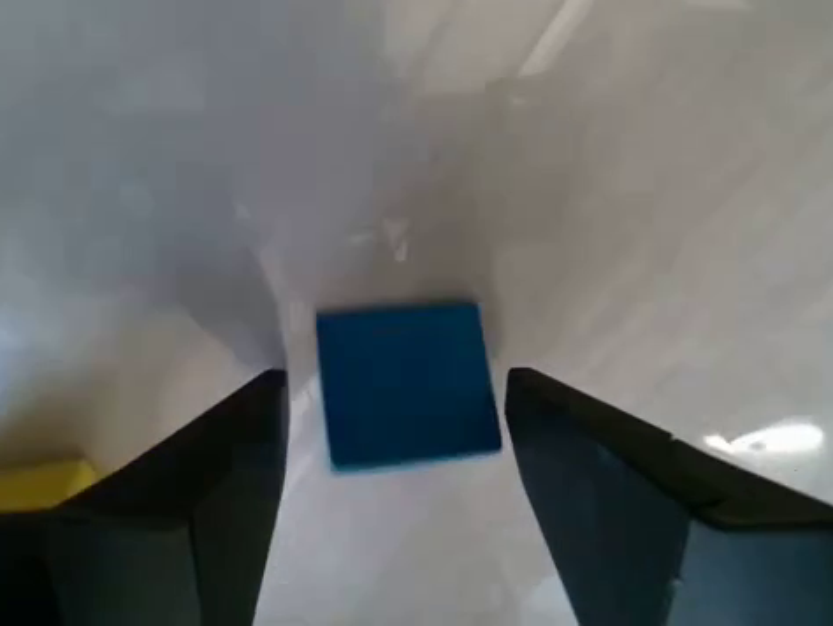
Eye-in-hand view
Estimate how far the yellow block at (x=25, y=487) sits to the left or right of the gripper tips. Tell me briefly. That's 7.5cm left.
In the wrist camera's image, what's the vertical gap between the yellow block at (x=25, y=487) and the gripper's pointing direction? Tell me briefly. Moving 1.9cm down aligns it.
